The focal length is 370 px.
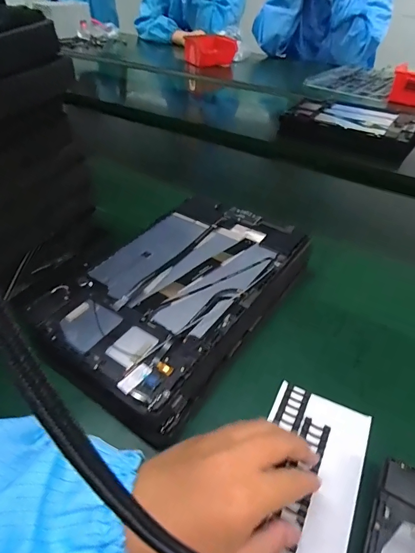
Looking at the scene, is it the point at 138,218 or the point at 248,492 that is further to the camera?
the point at 138,218

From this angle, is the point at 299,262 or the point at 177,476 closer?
the point at 177,476

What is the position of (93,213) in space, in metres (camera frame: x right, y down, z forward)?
(-0.124, -0.068, 0.407)

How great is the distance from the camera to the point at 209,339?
289 mm

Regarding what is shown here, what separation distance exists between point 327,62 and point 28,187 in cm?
116.2

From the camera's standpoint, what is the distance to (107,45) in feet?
4.419

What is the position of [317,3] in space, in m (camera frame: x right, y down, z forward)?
(0.347, -0.856, 1.175)

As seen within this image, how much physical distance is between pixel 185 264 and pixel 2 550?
0.795ft

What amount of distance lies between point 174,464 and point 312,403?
13.7 centimetres

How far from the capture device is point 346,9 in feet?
3.400

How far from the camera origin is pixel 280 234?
0.389 metres

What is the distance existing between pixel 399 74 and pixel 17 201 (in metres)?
0.873

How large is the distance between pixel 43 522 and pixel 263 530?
113 millimetres

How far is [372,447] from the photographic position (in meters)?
0.268

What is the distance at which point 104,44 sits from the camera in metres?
1.335

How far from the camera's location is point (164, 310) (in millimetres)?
313

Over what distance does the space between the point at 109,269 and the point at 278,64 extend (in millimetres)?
1239

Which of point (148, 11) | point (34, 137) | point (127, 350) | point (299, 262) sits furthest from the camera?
point (148, 11)

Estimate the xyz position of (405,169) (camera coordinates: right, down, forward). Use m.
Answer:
(0.621, -0.336, 1.178)

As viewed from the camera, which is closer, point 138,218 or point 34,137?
point 34,137

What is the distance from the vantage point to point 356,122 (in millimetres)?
724

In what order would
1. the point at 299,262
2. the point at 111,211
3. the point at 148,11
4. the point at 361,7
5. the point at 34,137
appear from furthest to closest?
the point at 148,11 > the point at 361,7 > the point at 111,211 > the point at 299,262 > the point at 34,137

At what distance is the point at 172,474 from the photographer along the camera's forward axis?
19.6 cm
